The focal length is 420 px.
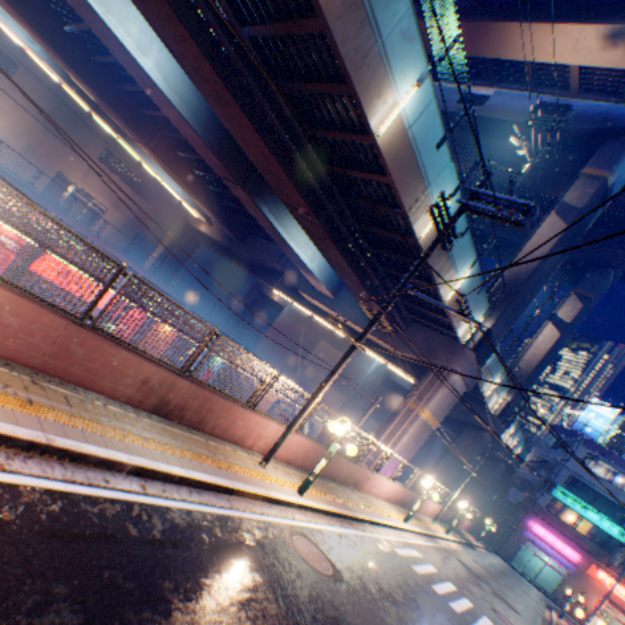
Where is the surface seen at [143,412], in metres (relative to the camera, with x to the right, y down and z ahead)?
(-3.47, 2.06, 8.33)

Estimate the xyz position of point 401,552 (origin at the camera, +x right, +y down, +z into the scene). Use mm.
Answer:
(3067, 8420, 14545)

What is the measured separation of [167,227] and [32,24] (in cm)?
3309

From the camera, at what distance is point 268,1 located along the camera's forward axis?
1119cm

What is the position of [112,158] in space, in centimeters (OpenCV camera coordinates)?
(-2224, -1684, 4653)

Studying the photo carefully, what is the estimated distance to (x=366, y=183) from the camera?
52.8 feet

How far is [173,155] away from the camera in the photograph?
96.2 ft

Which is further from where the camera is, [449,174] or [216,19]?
[449,174]

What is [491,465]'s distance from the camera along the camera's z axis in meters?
46.0

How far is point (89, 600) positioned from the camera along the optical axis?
3672mm

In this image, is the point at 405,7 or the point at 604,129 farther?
the point at 604,129

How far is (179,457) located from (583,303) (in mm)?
38260

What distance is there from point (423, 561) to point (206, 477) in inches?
472

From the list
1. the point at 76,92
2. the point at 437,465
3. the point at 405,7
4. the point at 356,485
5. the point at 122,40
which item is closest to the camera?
the point at 405,7

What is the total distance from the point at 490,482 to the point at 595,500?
10.1 meters

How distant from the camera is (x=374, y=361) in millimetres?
37627

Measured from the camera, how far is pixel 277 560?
23.7ft

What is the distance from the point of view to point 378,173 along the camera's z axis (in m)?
14.9

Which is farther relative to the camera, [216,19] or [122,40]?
[122,40]

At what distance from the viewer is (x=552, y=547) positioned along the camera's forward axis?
146ft

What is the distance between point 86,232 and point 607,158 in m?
32.2

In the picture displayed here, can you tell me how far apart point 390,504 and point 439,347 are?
9116 mm

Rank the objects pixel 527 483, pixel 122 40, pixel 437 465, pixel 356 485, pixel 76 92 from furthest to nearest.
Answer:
1. pixel 527 483
2. pixel 437 465
3. pixel 76 92
4. pixel 356 485
5. pixel 122 40
